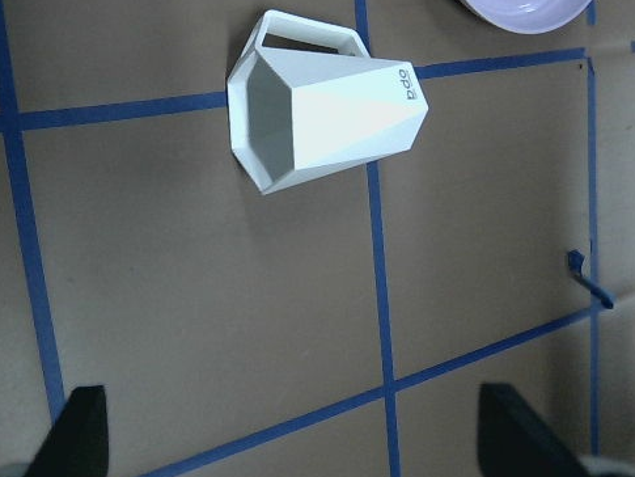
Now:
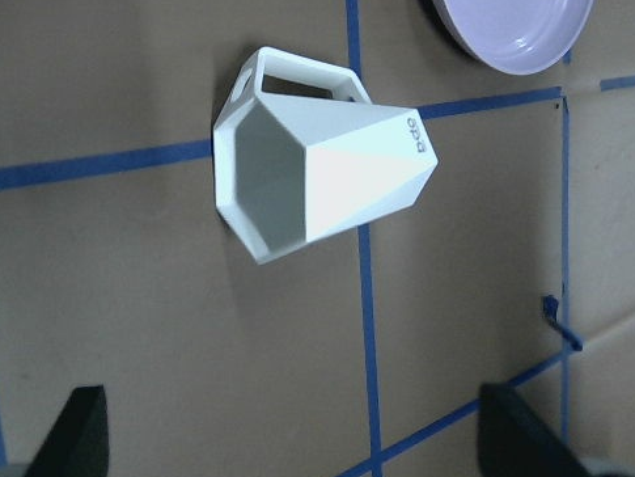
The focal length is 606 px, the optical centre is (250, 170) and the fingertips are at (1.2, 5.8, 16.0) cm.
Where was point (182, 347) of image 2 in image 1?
[203, 268]
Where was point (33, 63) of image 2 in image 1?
[74, 26]
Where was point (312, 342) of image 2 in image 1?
[323, 274]
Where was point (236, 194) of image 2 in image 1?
[248, 138]
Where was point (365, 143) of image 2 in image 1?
[352, 88]
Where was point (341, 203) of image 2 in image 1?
[330, 139]
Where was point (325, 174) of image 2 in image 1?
[313, 115]
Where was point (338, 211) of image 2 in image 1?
[327, 146]
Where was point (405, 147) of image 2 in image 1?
[394, 94]
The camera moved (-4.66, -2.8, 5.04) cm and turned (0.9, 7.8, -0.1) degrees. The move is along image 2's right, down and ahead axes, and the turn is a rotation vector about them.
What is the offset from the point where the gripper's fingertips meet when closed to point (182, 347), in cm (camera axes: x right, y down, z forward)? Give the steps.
Same point in image 1: (203, 268)
Lens distortion: small
Corrected for the turn = (203, 268) rotated by (-0.9, -7.8, 0.1) degrees = (118, 280)
Shift in y = 280 − 347 = -67 px
Pixels from centre = 280 − 170 = 110 px
Depth = (focal length × move down − pixels from centre × move ahead) / shift = (606 × (-2.8) − 110 × 5.04) / (-67) = (-1696.8 − 554.4) / (-67) = -2251.2 / (-67) = 33.6 cm
Right of the camera = (x − centre x) × depth / focal length = (182 − 250) × 33.6 / 606 = -3.8 cm
Down from the camera = (y − centre y) × depth / focal length = (347 − 170) × 33.6 / 606 = 9.8 cm
From the fingertips = (right, down, depth) − fingertips = (-3.8, 9.8, 33.6) − (1.2, 5.8, 16.0) = (-5.0, 4.0, 17.6) cm
If I closed now, would that point be between the fingertips? no
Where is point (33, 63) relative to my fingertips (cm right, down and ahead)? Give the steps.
Same point in image 1: (74, 26)
Lens distortion: small
Corrected for the turn = (74, 26) rotated by (-0.9, -7.8, 0.1) degrees = (-19, 29)
Shift in x = -19 − 33 = -52 px
Pixels from centre = -19 − 250 = -269 px
Depth = (focal length × move right − pixels from centre × move ahead) / shift = (606 × (-4.66) − (-269) × 5.04) / (-52) = (-2823.96 − (-1355.76)) / (-52) = -1468.2 / (-52) = 28.2 cm
Right of the camera = (x − centre x) × depth / focal length = (33 − 250) × 28.2 / 606 = -10.1 cm
Down from the camera = (y − centre y) × depth / focal length = (63 − 170) × 28.2 / 606 = -5.0 cm
From the fingertips = (right, down, depth) − fingertips = (-10.1, -5.0, 28.2) − (1.2, 5.8, 16.0) = (-11.3, -10.8, 12.2) cm
If I closed now, would that point be between the fingertips? no
